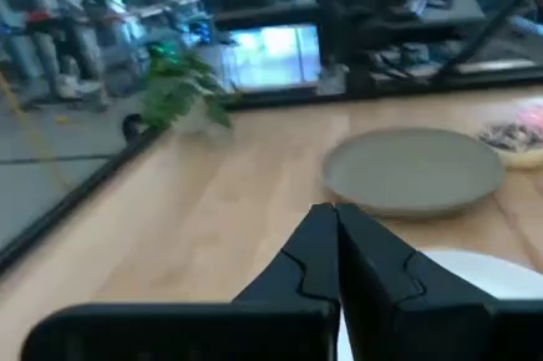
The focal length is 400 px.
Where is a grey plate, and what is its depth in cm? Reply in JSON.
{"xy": [417, 171], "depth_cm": 48.2}
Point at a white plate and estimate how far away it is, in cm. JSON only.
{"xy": [497, 275], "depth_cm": 30.4}
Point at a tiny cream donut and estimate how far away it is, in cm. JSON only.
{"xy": [522, 143], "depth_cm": 47.6}
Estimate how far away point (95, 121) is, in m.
3.065
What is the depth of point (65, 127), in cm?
293.5
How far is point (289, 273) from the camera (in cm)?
6.7
